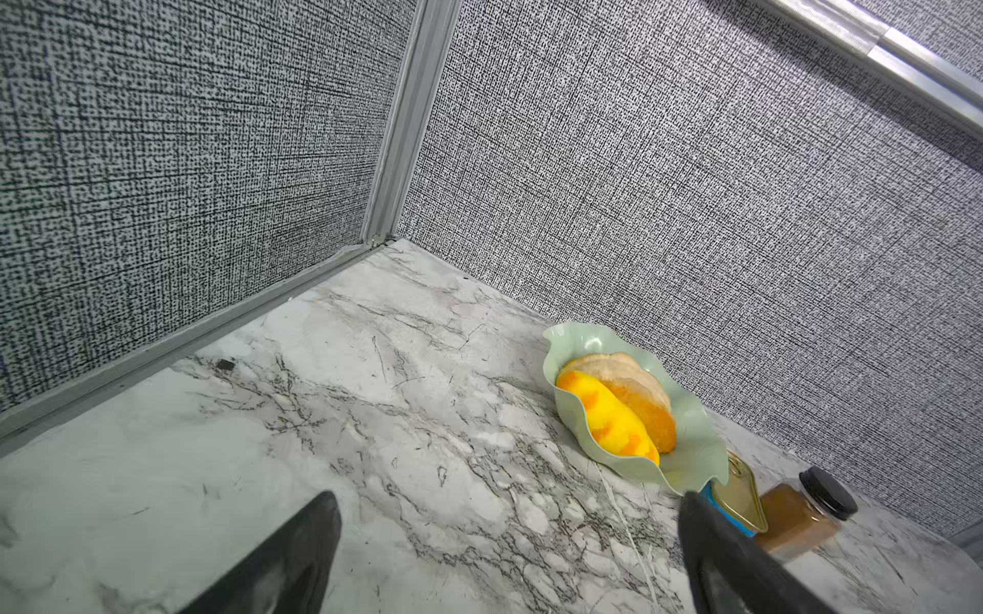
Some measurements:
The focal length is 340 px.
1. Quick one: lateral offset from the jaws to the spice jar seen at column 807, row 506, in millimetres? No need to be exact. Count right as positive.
280
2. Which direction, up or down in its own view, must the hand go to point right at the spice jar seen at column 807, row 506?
down
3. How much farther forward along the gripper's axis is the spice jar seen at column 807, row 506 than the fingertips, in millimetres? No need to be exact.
142
